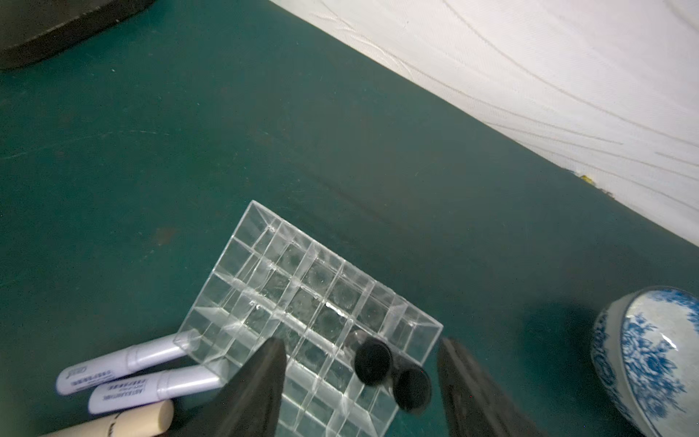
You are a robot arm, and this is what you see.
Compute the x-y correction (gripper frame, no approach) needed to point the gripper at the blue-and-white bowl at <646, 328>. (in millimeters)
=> right by 265 mm and down by 101 mm
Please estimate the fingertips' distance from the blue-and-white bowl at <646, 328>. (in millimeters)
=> 299 mm
